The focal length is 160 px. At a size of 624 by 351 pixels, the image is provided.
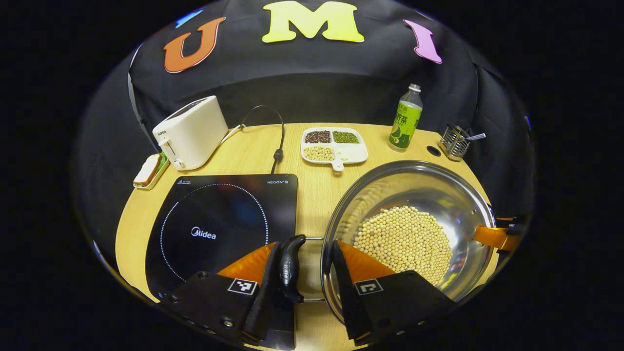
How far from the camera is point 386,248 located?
0.548ft

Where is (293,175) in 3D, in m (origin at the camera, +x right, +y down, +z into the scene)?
(-0.027, -0.006, 0.247)

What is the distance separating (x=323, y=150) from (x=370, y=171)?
0.608 feet

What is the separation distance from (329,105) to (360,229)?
1.553 ft

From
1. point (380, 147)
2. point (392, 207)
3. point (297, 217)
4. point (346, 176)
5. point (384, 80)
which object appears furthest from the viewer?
point (384, 80)

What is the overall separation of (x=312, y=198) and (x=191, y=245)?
0.215 m

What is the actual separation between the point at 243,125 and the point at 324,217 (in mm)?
440

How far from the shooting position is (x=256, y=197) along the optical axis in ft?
0.705

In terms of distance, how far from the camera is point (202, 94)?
1.268 ft

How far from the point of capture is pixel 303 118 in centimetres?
52.4

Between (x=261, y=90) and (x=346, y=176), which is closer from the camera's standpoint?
(x=346, y=176)

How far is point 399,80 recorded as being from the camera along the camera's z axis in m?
0.387

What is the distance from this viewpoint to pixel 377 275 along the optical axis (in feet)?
0.237

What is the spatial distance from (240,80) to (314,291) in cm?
63.3

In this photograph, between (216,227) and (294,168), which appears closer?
(216,227)

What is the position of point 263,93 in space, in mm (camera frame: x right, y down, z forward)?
(-158, -324, 437)

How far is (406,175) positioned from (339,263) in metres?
0.162

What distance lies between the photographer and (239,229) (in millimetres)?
176

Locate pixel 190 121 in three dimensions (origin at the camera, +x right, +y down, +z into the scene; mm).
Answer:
(-274, -150, 256)

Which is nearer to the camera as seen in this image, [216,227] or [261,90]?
[216,227]

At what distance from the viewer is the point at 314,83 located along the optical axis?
0.422 m

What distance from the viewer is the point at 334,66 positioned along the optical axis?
14.64 inches

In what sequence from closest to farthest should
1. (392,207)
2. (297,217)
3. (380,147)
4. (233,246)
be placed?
(233,246), (392,207), (297,217), (380,147)
